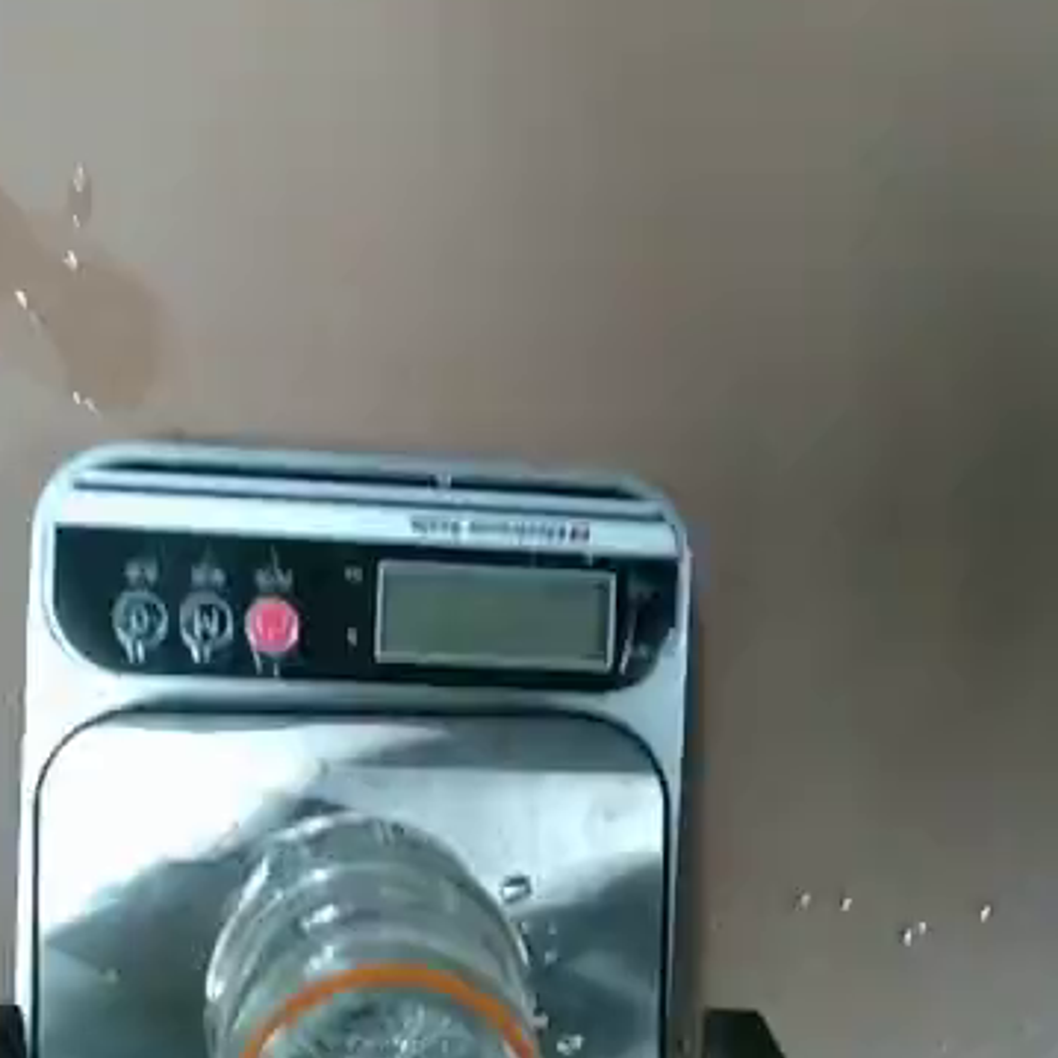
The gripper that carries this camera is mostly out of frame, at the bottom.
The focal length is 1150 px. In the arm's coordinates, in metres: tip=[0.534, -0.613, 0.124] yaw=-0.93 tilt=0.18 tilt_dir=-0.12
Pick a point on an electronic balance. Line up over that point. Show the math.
Electronic balance: at (361, 643)
Where the gripper would land: (362, 973)
Error right in the picture ≈ 0.004 m
Error up in the picture ≈ 0.053 m
Picture right, in the arm's axes = (cos(yaw), sin(yaw)) = (cos(-0.93), sin(-0.93)) = (0.598, -0.802)
Picture up, in the arm's axes = (-sin(yaw), cos(yaw)) = (0.802, 0.598)
Move = error right × picture right + error up × picture up = 0.004 × (0.598, -0.802) + 0.053 × (0.802, 0.598) = (0.045, 0.028) m
New position = tip + move = (0.534, -0.613) + (0.045, 0.028) = (0.579, -0.585) m
Distance to move = √(0.045² + 0.028²) = 0.053 m
Lined up before moving (within 0.02 m)? 0.053 ≥ 0.02, so no
